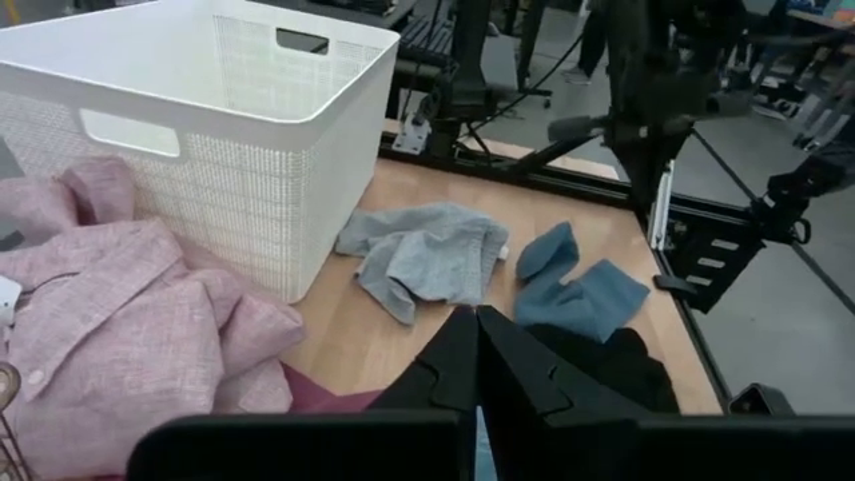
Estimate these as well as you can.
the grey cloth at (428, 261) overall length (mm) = 185
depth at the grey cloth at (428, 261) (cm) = 51
